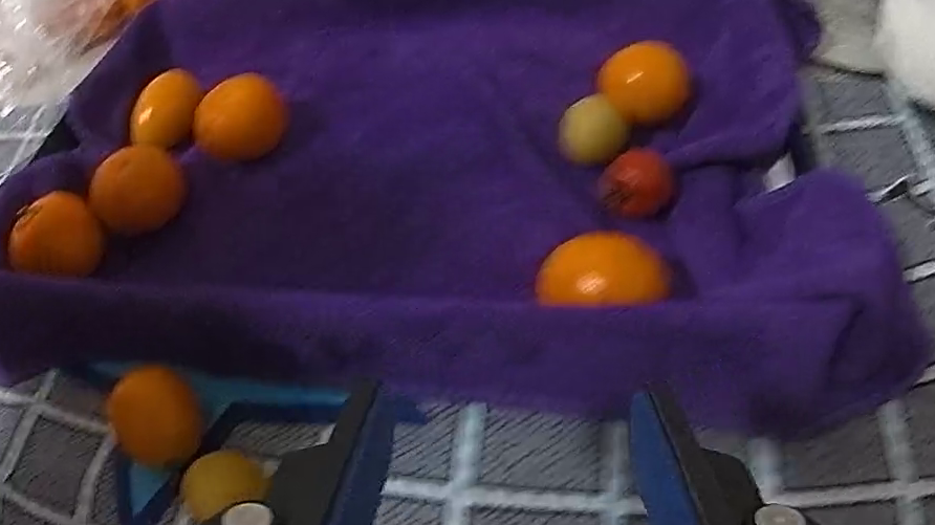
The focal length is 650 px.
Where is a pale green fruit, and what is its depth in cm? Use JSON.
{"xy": [591, 128], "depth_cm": 23.1}
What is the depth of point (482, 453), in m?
0.178
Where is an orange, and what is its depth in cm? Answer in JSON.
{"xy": [645, 80], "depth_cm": 23.6}
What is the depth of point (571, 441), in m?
0.178
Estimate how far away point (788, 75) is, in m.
0.219
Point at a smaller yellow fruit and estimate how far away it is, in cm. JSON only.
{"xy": [223, 480], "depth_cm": 15.5}
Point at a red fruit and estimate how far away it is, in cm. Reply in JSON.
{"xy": [634, 181], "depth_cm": 21.2}
